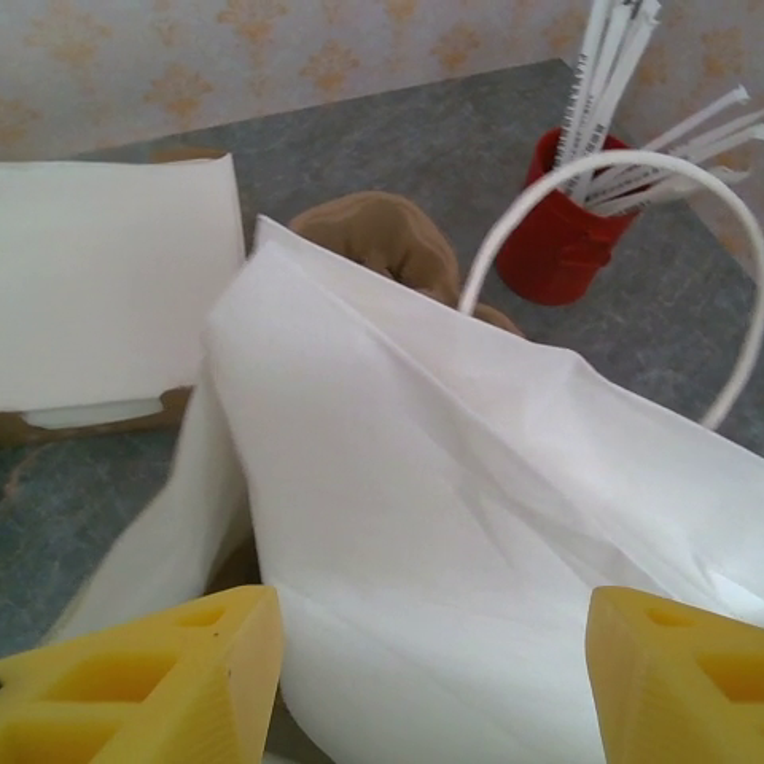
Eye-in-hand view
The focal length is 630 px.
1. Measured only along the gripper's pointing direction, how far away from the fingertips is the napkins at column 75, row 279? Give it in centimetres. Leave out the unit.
32.9
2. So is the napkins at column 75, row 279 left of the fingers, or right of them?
left
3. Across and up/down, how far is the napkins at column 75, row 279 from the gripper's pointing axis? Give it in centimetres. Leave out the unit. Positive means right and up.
-23.9, -4.6
